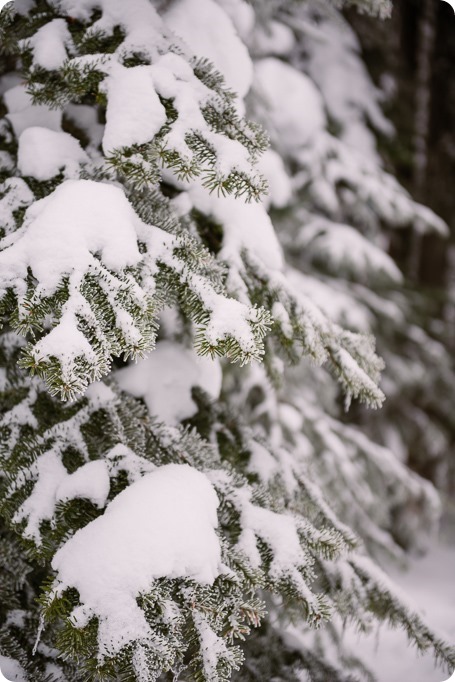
The distance between the camera and the snow pile on branch at column 140, row 550 comes out to 90.9 centimeters.
